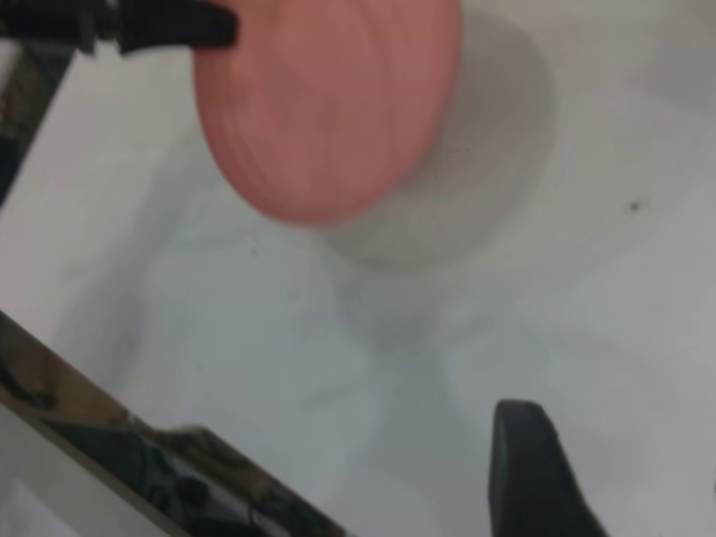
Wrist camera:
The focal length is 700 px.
| extra depth of the spot at (61, 135) over the spot at (68, 316) | 13.4 cm. |
| the spot at (228, 444) camera distance | 52.5 cm. |
| the spot at (222, 425) distance to camera | 53.4 cm. |
| depth reading for the spot at (442, 390) | 43.7 cm. |
| the spot at (456, 191) → the spot at (61, 135) length | 55.6 cm. |
